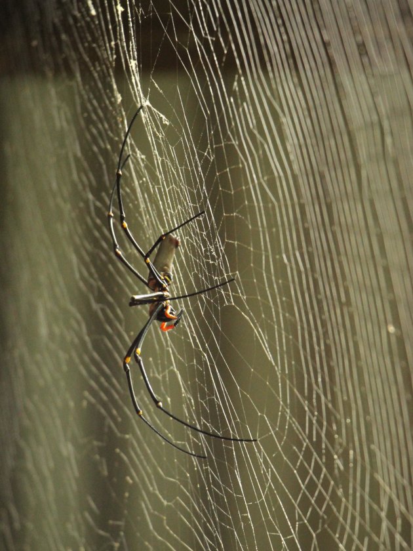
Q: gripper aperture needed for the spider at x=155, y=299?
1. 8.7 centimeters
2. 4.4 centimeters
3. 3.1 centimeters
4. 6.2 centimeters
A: 2. 4.4 centimeters
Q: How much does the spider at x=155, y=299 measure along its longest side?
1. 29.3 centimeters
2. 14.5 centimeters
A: 2. 14.5 centimeters
